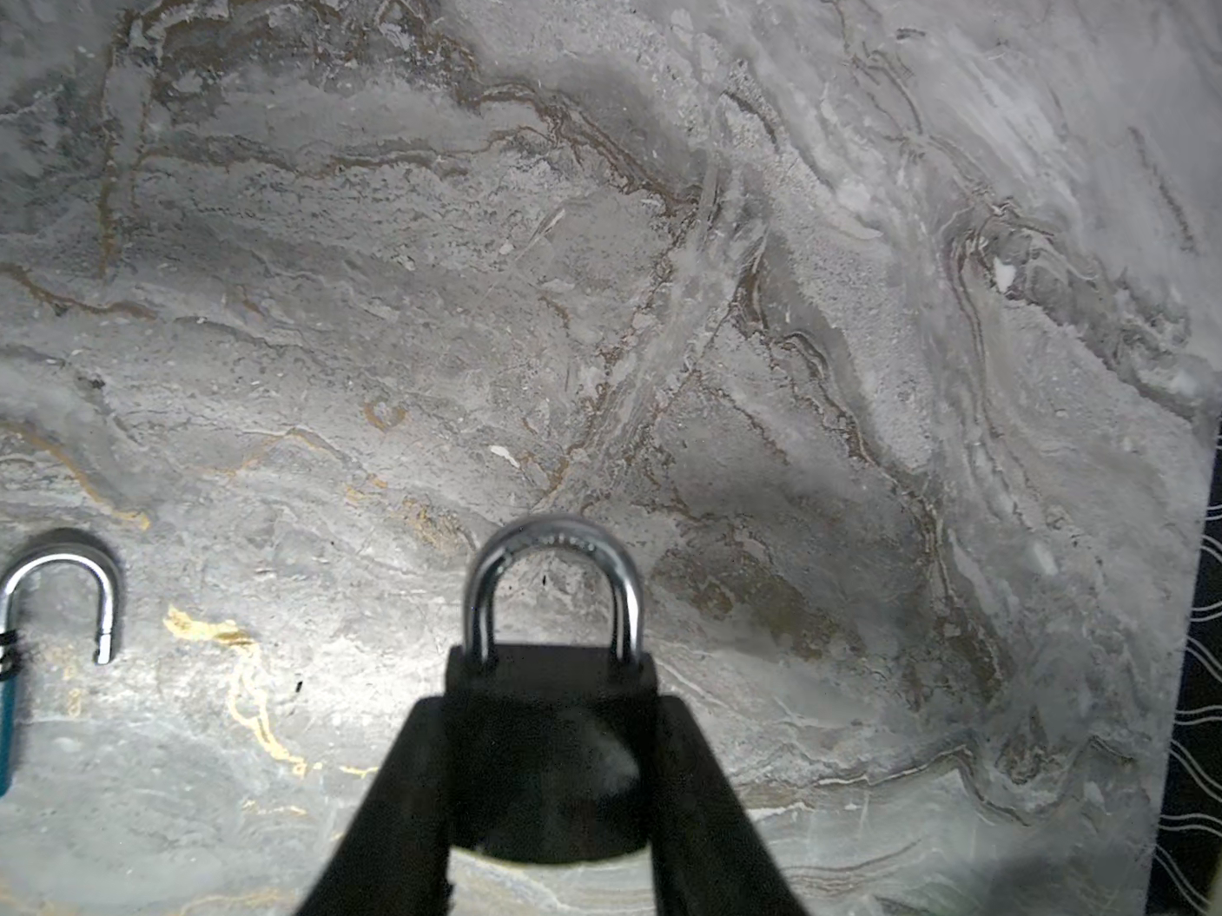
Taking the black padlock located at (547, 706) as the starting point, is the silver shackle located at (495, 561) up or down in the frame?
Up.
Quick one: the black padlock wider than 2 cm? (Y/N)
Y.
